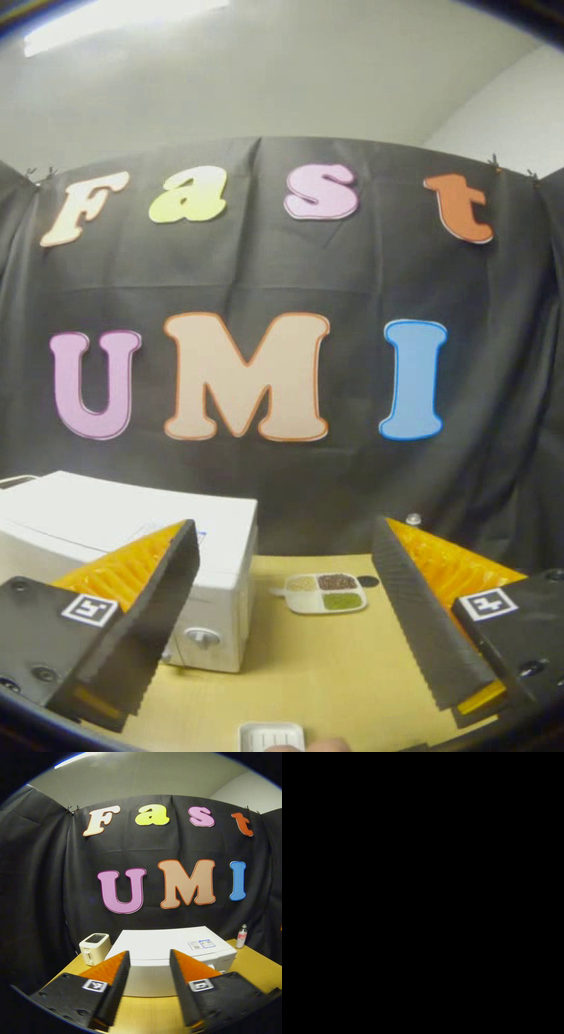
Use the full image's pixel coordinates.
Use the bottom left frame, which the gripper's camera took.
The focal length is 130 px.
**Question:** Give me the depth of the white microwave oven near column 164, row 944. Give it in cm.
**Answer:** 36 centimeters

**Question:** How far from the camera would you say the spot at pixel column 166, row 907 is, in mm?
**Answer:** 672 millimeters

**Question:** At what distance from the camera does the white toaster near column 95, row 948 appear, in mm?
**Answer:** 498 millimeters

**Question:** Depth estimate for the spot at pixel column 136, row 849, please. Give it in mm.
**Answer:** 682 millimeters

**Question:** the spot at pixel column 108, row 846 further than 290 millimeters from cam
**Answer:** Yes

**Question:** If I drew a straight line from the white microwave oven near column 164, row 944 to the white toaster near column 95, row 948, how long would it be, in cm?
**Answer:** 34 centimeters

